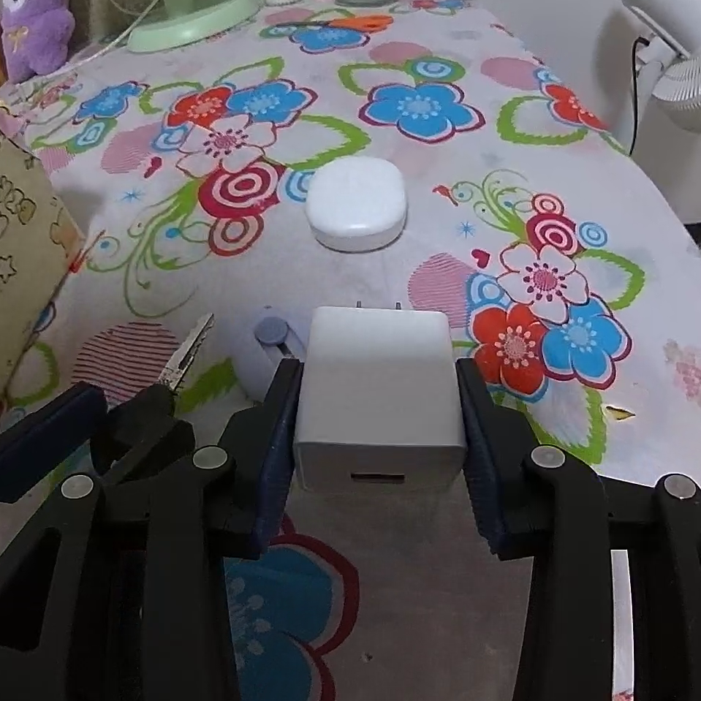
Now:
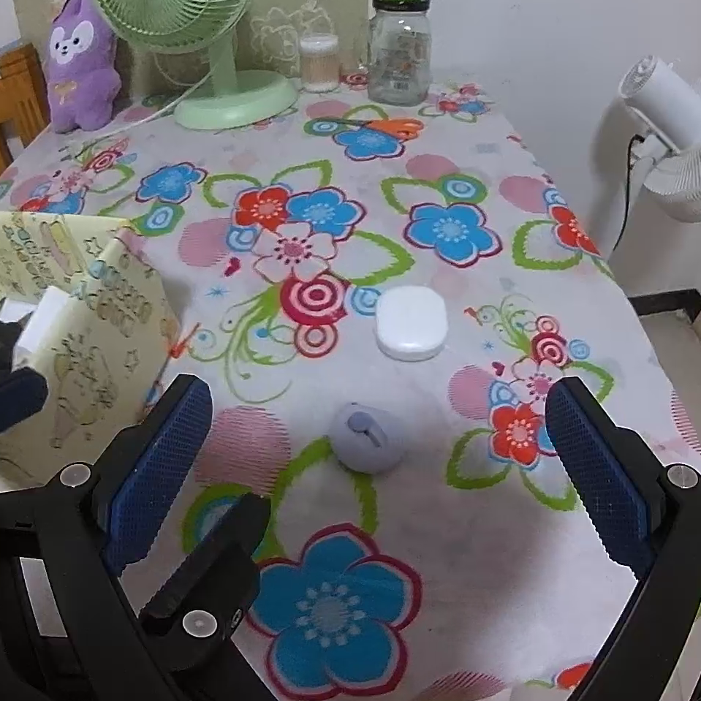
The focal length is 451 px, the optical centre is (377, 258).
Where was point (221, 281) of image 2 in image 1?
[138, 184]
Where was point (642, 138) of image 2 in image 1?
[647, 41]
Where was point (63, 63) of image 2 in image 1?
[15, 10]
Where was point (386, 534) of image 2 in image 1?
[304, 503]
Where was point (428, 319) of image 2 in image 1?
[380, 193]
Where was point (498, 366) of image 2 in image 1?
[481, 255]
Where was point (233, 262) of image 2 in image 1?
[154, 162]
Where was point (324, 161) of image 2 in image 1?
[276, 58]
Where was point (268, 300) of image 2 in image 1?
[186, 196]
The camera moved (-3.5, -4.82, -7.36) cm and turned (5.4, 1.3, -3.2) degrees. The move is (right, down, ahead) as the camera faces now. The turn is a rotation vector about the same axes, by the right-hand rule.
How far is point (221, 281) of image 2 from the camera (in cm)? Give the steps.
Same point in image 1: (138, 184)
Lens distortion: too large to triangulate
Depth by eye ≈ 32.5 cm
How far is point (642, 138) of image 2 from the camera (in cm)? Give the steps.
Same point in image 1: (647, 41)
Lens distortion: too large to triangulate
Depth by eye ≈ 62.1 cm
